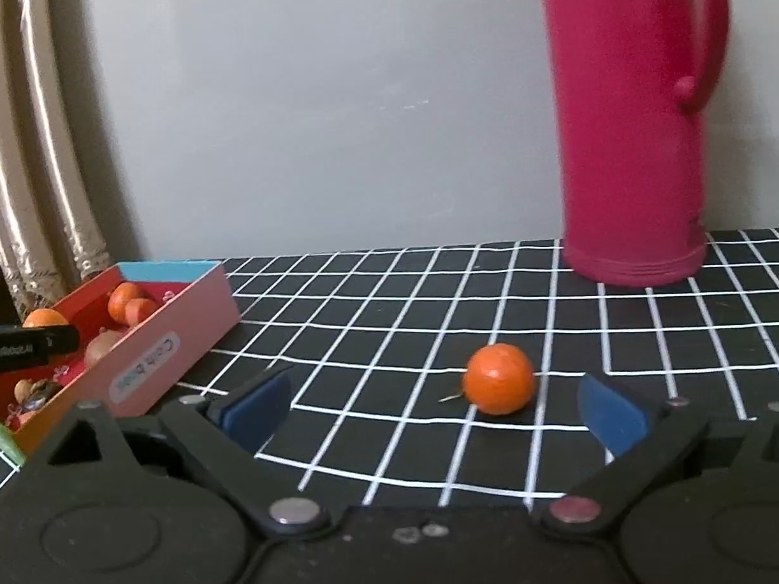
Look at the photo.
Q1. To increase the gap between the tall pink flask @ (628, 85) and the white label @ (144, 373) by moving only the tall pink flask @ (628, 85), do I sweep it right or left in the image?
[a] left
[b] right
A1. [b] right

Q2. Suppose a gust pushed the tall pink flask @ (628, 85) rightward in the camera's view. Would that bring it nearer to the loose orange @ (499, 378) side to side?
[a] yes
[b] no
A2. [b] no

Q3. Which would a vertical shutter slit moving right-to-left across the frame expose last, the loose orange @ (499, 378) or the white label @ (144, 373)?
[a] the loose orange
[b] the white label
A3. [b] the white label

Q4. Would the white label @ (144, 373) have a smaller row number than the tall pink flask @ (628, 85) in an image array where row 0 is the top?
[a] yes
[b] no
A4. [b] no

